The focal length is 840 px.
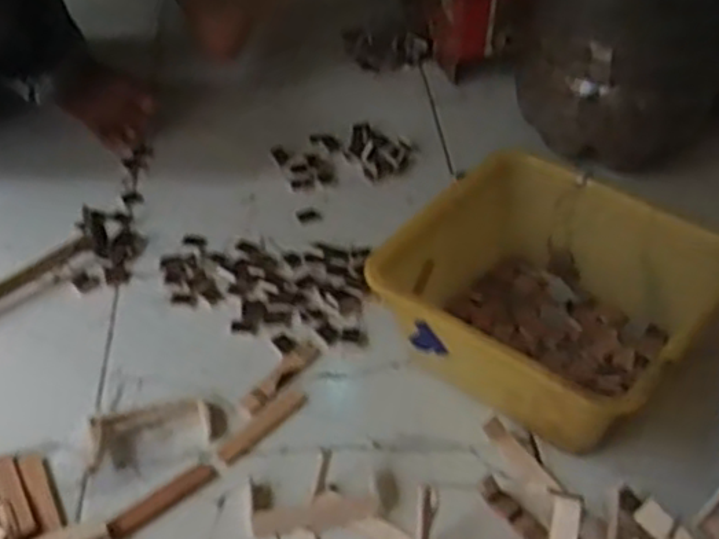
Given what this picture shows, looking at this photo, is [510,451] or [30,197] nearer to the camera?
[510,451]

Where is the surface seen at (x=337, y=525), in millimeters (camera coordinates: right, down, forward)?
(-18, 210, 686)

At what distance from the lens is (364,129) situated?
1.067 metres

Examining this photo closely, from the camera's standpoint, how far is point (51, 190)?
102.7 cm

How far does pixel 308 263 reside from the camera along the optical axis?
0.915 meters

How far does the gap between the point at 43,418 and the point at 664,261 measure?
61.3 centimetres

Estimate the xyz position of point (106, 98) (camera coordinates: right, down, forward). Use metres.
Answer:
(-0.314, -0.212, 1.038)

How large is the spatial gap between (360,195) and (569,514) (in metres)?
0.488

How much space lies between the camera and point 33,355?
834mm

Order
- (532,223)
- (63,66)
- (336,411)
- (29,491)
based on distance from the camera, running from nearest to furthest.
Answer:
1. (29,491)
2. (336,411)
3. (532,223)
4. (63,66)

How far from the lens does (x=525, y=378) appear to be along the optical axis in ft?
2.268

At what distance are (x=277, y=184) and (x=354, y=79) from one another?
0.248 meters

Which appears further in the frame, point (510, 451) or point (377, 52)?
point (377, 52)

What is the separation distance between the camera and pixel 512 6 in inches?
43.59

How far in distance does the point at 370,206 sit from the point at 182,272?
0.230 meters

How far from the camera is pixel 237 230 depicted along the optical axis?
95.6 centimetres

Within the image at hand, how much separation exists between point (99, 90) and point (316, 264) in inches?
14.49

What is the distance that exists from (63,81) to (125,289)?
30.2 centimetres

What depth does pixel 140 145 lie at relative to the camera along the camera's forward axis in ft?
3.480

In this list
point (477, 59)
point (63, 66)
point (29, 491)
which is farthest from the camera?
point (477, 59)

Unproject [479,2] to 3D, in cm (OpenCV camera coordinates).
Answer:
(15.7, -35.0, 109.7)

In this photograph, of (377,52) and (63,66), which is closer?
(63,66)

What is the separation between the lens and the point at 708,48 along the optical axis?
0.888 metres
